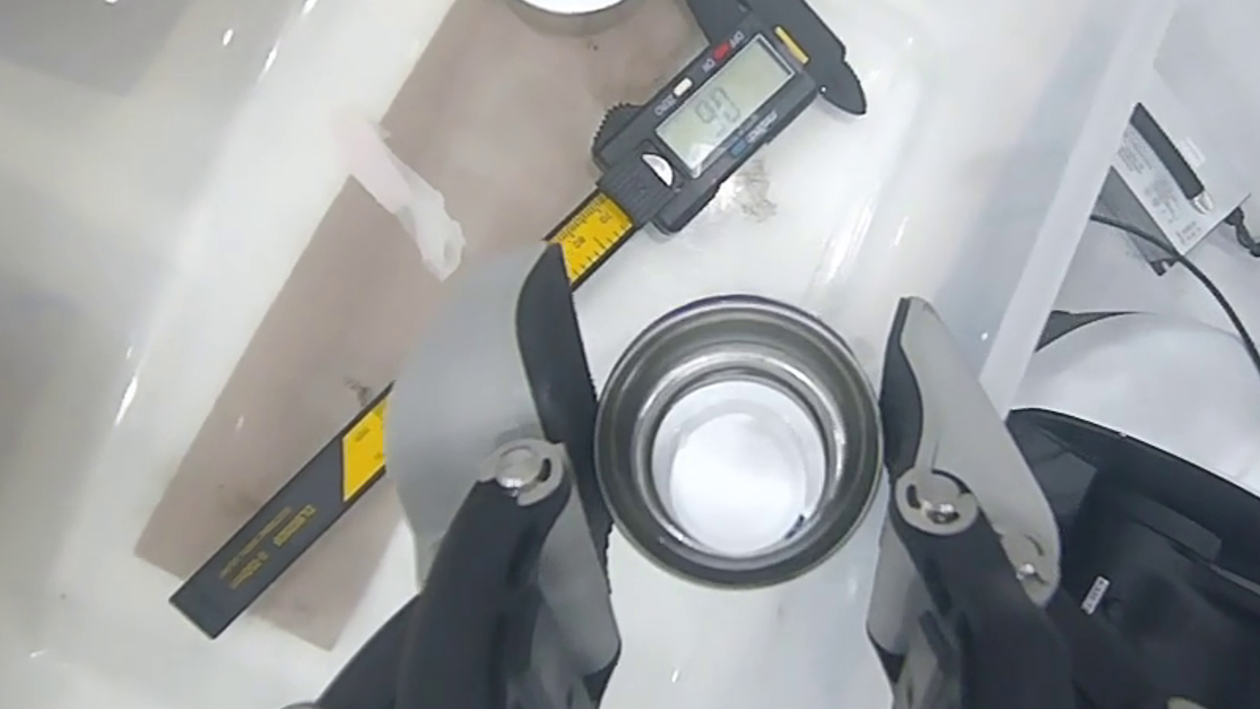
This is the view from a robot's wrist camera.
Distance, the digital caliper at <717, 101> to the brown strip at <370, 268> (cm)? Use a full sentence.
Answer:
Going straight from the digital caliper at <717, 101> to the brown strip at <370, 268> covers 10.6 cm.
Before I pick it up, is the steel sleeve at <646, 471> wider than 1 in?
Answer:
yes
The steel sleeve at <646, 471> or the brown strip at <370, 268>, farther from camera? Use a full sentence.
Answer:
In terms of distance to the camera, between the steel sleeve at <646, 471> and the brown strip at <370, 268> the larger belongs to the brown strip.
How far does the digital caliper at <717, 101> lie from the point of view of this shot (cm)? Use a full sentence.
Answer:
The z-distance from the camera to the digital caliper at <717, 101> is 20.5 cm.
